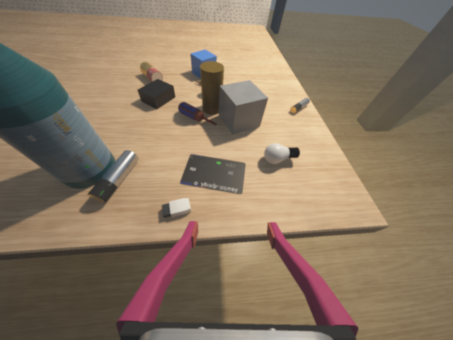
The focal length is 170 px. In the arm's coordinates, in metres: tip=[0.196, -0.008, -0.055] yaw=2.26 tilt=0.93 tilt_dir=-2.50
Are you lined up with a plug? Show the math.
Plug: at (176, 207)
Spot straight below the gripper: (230, 233)
Offset right in the image ≈ -0.064 m
Offset up in the image ≈ 0.024 m
Image right, in the arm's axes = (cos(yaw), sin(yaw)) = (cos(2.26), sin(2.26)) = (-0.636, 0.772)
Image up, in the arm's axes = (-sin(yaw), cos(yaw)) = (-0.772, -0.636)
Move = offset right × image right + offset up × image up = -0.064 × (-0.636, 0.772) + 0.024 × (-0.772, -0.636) = (0.022, -0.065) m
Target = tip + move = (0.196, -0.008) + (0.022, -0.065) = (0.218, -0.073) m
Distance to move = √(0.022² + (-0.065)²) = 0.069 m
Lined up (within 0.02 m)? 0.069 ≥ 0.02, so no
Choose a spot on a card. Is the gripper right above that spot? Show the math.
Card: at (214, 173)
Spot straight below the gripper: (230, 233)
Offset right in the image ≈ -0.022 m
Offset up in the image ≈ 0.082 m
Image right, in the arm's axes = (cos(yaw), sin(yaw)) = (cos(2.26), sin(2.26)) = (-0.636, 0.772)
Image up, in the arm's axes = (-sin(yaw), cos(yaw)) = (-0.772, -0.636)
Move = offset right × image right + offset up × image up = -0.022 × (-0.636, 0.772) + 0.082 × (-0.772, -0.636) = (-0.049, -0.069) m
Target = tip + move = (0.196, -0.008) + (-0.049, -0.069) = (0.147, -0.077) m
Distance to move = √((-0.049)² + (-0.069)²) = 0.085 m
Lined up (within 0.02 m)? 0.085 ≥ 0.02, so no
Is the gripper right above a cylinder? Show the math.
Cylinder: at (211, 86)
Spot straight below the gripper: (230, 233)
Offset right in the image ≈ -0.036 m
Offset up in the image ≈ 0.215 m
Image right, in the arm's axes = (cos(yaw), sin(yaw)) = (cos(2.26), sin(2.26)) = (-0.636, 0.772)
Image up, in the arm's axes = (-sin(yaw), cos(yaw)) = (-0.772, -0.636)
Move = offset right × image right + offset up × image up = -0.036 × (-0.636, 0.772) + 0.215 × (-0.772, -0.636) = (-0.143, -0.165) m
Target = tip + move = (0.196, -0.008) + (-0.143, -0.165) = (0.053, -0.173) m
Distance to move = √((-0.143)² + (-0.165)²) = 0.218 m
Lined up (within 0.02 m)? 0.218 ≥ 0.02, so no
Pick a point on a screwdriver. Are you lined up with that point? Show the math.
Screwdriver: at (192, 112)
Spot straight below the gripper: (230, 233)
Offset right in the image ≈ -0.066 m
Offset up in the image ≈ 0.195 m
Image right, in the arm's axes = (cos(yaw), sin(yaw)) = (cos(2.26), sin(2.26)) = (-0.636, 0.772)
Image up, in the arm's axes = (-sin(yaw), cos(yaw)) = (-0.772, -0.636)
Move = offset right × image right + offset up × image up = -0.066 × (-0.636, 0.772) + 0.195 × (-0.772, -0.636) = (-0.109, -0.175) m
Target = tip + move = (0.196, -0.008) + (-0.109, -0.175) = (0.087, -0.183) m
Distance to move = √((-0.109)² + (-0.175)²) = 0.206 m
Lined up (within 0.02 m)? 0.206 ≥ 0.02, so no
